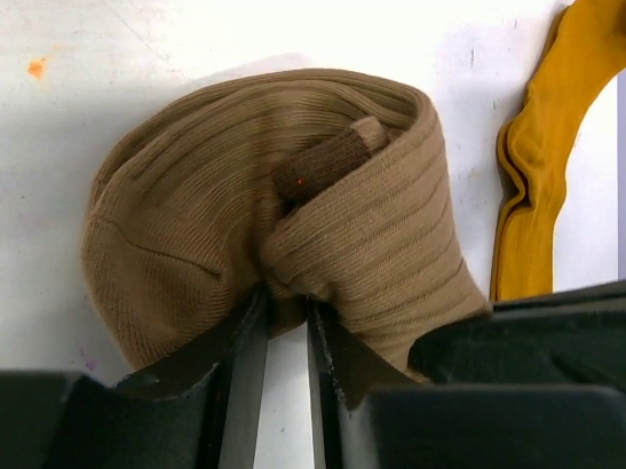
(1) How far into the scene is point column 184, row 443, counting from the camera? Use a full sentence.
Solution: The z-distance from the camera to point column 184, row 443 is 5.3 cm.
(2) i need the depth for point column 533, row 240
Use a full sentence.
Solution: In this image, the depth of point column 533, row 240 is roughly 29.7 cm.
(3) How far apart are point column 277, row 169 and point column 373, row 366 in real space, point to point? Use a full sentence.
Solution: The distance separating point column 277, row 169 and point column 373, row 366 is roughly 6.7 cm.
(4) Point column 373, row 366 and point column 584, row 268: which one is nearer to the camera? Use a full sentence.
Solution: Of point column 373, row 366 and point column 584, row 268, the camera is closer to point column 373, row 366.
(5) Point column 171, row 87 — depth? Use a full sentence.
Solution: From the lens, point column 171, row 87 is about 13.0 cm away.
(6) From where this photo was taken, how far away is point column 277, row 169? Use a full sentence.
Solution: The distance from the camera to point column 277, row 169 is 13.0 cm.
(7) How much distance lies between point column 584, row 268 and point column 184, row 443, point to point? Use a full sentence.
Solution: A straight line from point column 584, row 268 to point column 184, row 443 would be 43.3 cm long.
